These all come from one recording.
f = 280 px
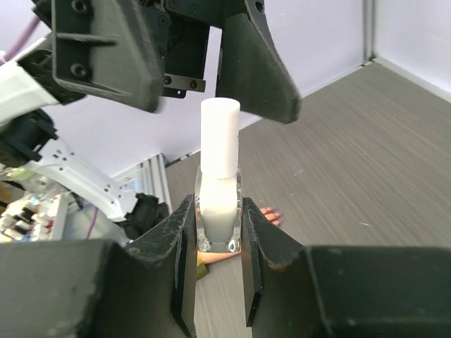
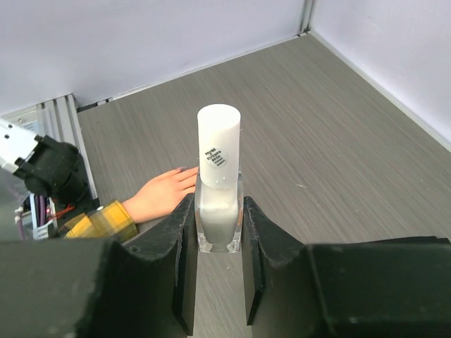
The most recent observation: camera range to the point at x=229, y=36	799 mm
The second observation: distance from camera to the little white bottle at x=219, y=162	107 mm
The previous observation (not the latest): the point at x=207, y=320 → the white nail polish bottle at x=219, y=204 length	480 mm
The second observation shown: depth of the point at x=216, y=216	116 mm
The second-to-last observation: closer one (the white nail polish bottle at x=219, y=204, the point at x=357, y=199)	The white nail polish bottle at x=219, y=204
